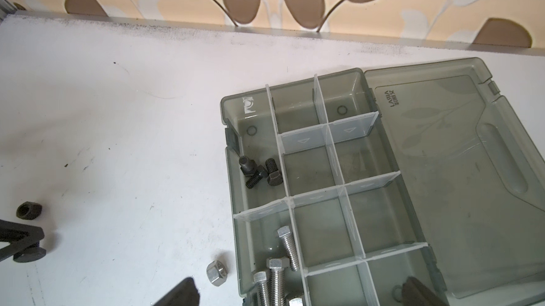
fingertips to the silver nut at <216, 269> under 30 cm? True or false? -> True
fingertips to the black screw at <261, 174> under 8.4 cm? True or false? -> False
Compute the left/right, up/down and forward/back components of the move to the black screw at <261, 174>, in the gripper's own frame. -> 4.9 cm left / 4.0 cm down / 18.5 cm forward
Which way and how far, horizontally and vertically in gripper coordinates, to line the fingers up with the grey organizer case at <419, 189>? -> 16.2 cm right / 5.8 cm down
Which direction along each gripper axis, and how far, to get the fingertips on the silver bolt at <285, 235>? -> 1.5 cm left / 8.7 cm down / 12.6 cm forward
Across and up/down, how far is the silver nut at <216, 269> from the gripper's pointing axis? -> 9.5 cm left / 11.3 cm down
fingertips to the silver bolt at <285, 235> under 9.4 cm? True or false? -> False
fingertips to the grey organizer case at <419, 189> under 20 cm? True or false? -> False
